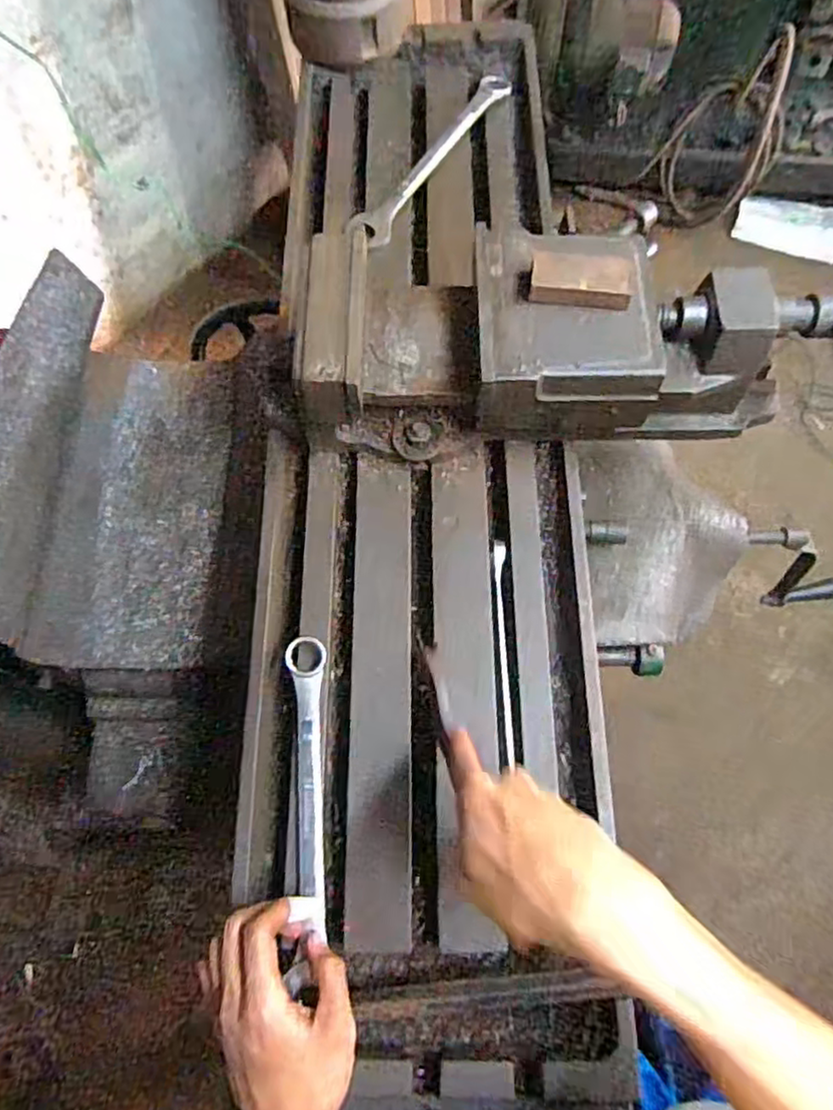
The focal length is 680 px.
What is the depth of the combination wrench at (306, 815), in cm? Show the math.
Edge pixels: (306, 635), (304, 989)
Real size across the view ~ 24.9 cm
Size in the image = sqrt((306 - 304)**2 + (989 - 635)**2) = 354 px
Distance = focal length * real size / size in the image = 680 * 24.9 / 354 = 47.8 cm
